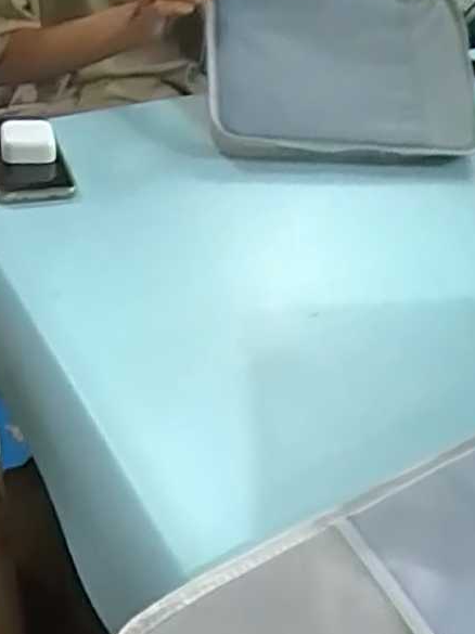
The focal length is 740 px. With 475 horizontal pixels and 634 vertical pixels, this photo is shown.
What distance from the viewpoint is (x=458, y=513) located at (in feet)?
1.471

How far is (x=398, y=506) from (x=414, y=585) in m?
0.049

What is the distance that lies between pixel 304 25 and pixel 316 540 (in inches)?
22.97

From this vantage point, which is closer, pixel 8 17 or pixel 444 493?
pixel 444 493

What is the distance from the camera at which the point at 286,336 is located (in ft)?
1.996

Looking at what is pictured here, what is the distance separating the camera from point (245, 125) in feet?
2.697

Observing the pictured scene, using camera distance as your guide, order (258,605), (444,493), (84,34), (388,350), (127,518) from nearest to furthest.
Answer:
1. (258,605)
2. (444,493)
3. (127,518)
4. (388,350)
5. (84,34)

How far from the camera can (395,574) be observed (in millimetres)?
414

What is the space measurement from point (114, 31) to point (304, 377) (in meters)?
0.505

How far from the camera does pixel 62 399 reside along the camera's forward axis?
510mm

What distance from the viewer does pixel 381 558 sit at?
416 millimetres

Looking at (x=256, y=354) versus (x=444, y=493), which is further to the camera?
(x=256, y=354)

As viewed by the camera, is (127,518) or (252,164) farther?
(252,164)

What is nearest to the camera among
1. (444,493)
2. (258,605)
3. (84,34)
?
(258,605)

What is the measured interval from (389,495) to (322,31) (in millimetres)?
548

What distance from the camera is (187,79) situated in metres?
1.177

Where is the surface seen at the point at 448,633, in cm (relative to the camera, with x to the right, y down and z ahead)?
(11.0, 16.5, 40.2)

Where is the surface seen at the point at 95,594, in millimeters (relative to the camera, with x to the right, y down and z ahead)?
(-98, 192, 515)

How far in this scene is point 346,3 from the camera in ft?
2.659

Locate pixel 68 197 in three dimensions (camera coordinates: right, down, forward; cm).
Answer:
(-16.0, -11.4, 68.7)

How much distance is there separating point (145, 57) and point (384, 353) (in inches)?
28.45

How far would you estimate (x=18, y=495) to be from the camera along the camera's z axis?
746 millimetres

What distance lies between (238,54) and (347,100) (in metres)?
0.133
